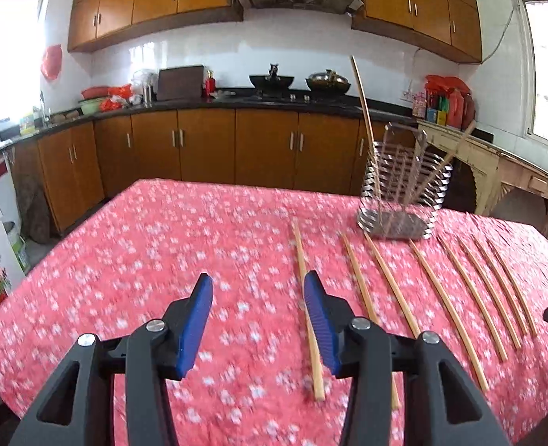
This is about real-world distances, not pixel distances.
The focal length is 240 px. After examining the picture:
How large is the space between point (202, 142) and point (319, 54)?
3.794 feet

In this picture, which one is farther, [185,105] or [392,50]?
[392,50]

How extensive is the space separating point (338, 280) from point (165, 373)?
0.771 feet

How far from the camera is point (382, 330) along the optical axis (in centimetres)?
7.4

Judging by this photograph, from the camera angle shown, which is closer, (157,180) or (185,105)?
(157,180)

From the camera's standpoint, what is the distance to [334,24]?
1403 mm

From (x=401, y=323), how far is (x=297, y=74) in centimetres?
190.5

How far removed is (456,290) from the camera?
0.25 m

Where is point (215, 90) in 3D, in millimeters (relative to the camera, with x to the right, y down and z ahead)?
(-455, -1059, 1709)

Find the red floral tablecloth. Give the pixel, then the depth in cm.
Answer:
(165,260), 27.3 cm

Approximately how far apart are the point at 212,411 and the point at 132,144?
5.705 ft

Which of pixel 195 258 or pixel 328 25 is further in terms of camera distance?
pixel 328 25

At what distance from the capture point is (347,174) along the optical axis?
147.5 cm

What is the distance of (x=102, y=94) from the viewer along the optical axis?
4.859ft

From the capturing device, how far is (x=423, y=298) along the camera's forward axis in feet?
0.79

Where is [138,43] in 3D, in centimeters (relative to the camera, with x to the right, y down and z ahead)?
(-119.4, -161.5, 148.2)

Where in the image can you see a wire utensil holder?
(404, 193)

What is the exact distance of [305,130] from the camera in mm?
1350

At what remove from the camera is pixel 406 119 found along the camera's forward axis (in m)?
1.36
